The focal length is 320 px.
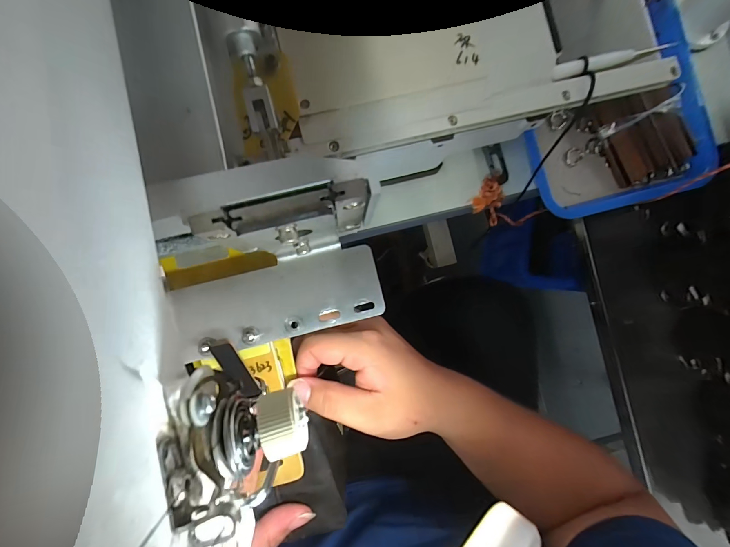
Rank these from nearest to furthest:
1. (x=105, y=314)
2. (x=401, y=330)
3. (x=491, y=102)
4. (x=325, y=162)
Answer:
(x=105, y=314)
(x=325, y=162)
(x=491, y=102)
(x=401, y=330)

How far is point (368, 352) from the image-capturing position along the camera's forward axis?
0.230m

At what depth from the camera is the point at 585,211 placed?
0.360 metres

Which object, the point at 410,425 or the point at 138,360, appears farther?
the point at 410,425

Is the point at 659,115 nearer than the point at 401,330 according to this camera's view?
Yes

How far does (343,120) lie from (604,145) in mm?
332

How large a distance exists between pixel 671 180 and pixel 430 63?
13.38 inches

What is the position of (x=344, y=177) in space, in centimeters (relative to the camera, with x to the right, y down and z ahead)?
(-0.9, -4.2, 14.3)

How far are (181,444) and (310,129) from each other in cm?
23.4

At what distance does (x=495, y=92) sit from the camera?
271 mm

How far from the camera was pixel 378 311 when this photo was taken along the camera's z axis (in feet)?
0.750

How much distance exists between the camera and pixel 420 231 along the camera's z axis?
1.060 meters

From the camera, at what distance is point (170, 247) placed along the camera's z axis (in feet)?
0.659

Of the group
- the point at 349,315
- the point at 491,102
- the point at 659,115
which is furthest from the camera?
the point at 659,115

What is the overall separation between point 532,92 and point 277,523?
38.5cm

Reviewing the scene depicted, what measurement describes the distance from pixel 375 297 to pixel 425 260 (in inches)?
33.70

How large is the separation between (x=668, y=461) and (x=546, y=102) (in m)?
0.644

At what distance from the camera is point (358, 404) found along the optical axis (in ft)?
0.745

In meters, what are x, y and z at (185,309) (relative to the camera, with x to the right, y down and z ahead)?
(-0.123, 0.025, 0.222)

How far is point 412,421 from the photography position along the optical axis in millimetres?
235

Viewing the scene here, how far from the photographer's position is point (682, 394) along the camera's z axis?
0.520m

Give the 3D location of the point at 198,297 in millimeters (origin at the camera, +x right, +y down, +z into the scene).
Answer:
(-115, 17, 224)
